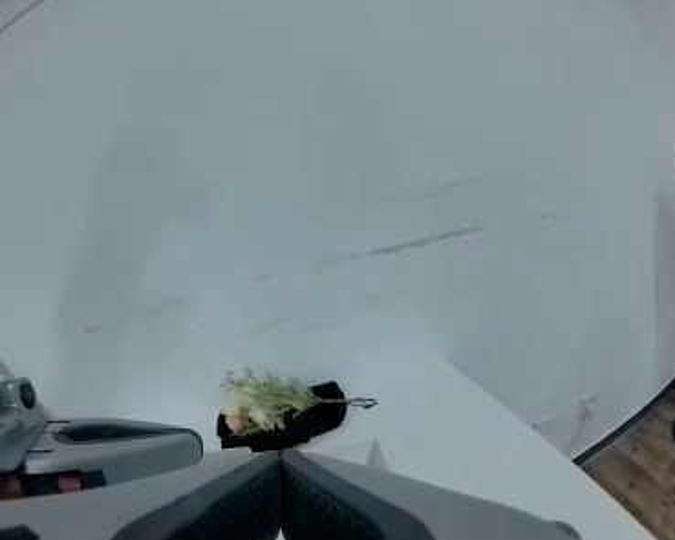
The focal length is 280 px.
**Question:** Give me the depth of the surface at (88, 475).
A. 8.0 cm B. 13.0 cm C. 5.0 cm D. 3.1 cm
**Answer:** A.

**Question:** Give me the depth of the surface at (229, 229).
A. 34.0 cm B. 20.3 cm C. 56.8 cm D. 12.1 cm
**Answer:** C.

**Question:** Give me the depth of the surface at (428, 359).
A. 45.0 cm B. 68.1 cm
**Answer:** B.

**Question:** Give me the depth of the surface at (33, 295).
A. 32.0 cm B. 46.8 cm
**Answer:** B.

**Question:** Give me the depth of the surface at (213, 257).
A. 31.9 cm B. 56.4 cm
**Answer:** B.

